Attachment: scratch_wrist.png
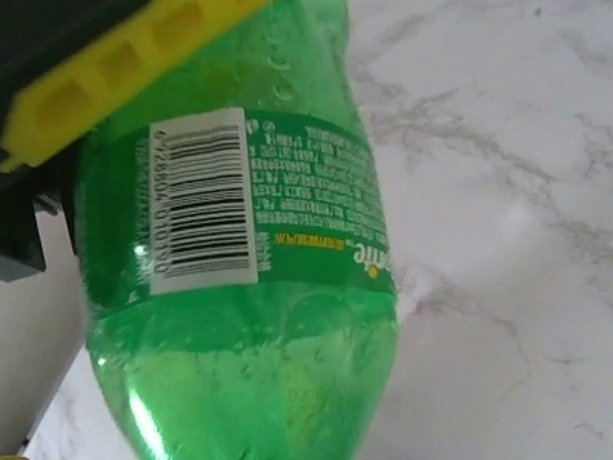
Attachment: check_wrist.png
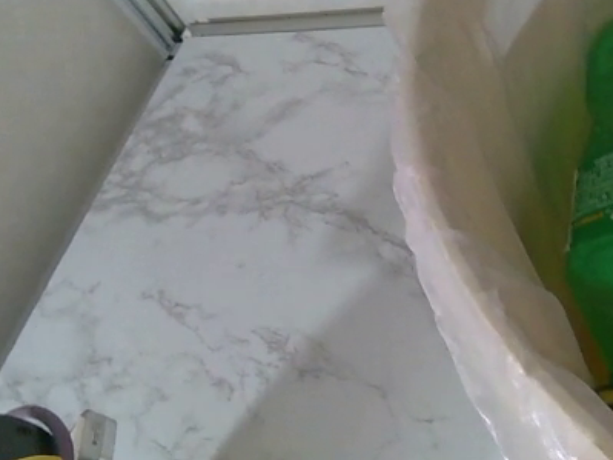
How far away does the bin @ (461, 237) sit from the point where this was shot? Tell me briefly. Approximately 11.9 cm.
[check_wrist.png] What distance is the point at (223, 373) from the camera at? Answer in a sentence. The camera is 49.3 cm from the point at (223, 373).
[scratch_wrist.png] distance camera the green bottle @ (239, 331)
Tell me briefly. Maybe 8.8 cm.
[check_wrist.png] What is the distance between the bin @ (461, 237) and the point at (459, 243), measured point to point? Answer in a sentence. The distance is about 0.2 cm.
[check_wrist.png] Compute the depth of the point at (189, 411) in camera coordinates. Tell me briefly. Looks like 48.8 cm.
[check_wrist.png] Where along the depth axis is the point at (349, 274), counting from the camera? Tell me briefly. 48.6 cm from the camera.
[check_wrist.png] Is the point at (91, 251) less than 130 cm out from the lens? yes
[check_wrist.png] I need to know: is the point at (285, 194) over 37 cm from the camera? yes
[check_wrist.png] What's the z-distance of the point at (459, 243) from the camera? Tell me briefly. Roughly 11.8 cm.
